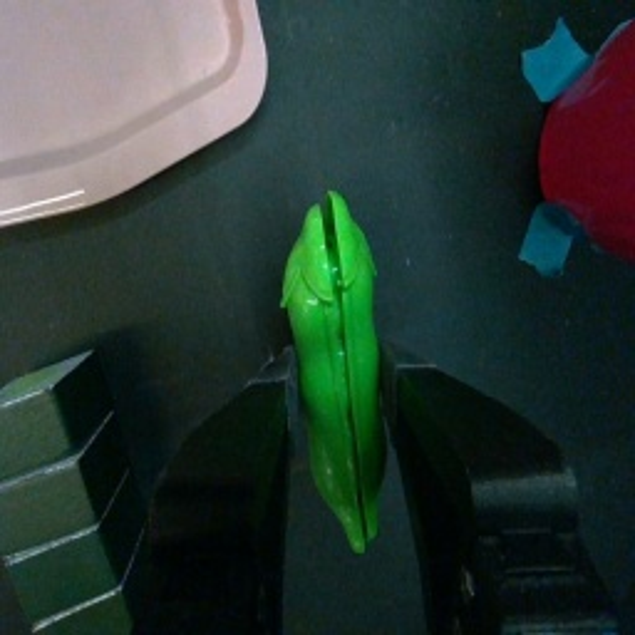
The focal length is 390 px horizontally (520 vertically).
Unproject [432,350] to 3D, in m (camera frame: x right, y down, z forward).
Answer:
(0.055, 0.013, 0.188)

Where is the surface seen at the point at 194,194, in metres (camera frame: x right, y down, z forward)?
(-0.052, -0.038, 0.162)

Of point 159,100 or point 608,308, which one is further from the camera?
point 608,308

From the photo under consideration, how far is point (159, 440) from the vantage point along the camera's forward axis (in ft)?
0.572

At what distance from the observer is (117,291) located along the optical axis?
0.163m

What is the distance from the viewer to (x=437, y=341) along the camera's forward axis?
0.615 feet

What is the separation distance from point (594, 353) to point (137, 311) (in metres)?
0.224

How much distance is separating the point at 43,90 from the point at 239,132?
0.075 metres

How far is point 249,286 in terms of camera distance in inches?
6.70

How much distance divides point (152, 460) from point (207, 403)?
3.2cm

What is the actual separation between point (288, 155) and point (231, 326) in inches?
2.38

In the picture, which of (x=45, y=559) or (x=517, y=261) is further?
(x=517, y=261)

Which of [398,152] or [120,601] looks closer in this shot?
[120,601]

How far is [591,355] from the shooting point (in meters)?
0.201

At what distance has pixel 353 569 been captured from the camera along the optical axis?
20.2 cm

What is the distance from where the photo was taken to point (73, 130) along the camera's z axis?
0.152m

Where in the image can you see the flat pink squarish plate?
(125,100)

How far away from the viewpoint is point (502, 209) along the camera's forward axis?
0.183 metres

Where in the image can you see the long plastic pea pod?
(338, 373)
